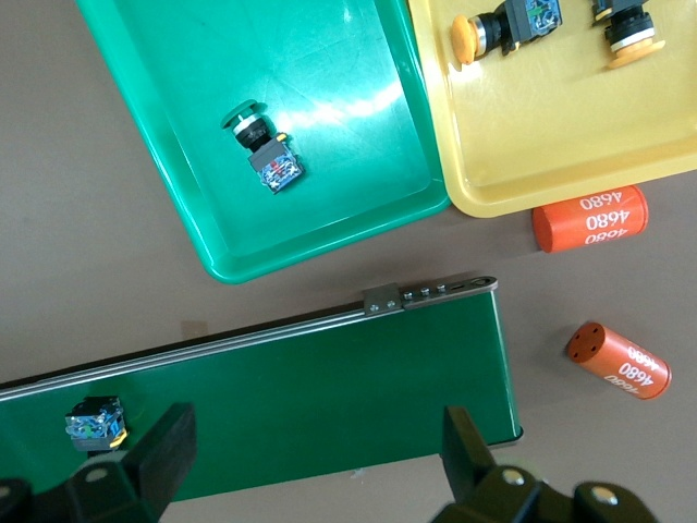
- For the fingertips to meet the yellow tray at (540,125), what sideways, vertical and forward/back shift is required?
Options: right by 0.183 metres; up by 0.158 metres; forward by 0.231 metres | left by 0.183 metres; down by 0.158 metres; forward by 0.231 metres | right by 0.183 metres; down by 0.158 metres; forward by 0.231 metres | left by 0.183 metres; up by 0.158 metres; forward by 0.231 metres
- right by 0.183 metres; up by 0.158 metres; forward by 0.231 metres
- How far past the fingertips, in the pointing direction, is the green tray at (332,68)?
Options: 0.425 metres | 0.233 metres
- 0.233 metres
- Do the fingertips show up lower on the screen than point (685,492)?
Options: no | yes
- no
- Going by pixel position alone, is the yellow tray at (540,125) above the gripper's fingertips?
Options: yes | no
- yes
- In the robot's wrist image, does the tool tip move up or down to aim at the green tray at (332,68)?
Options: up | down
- up
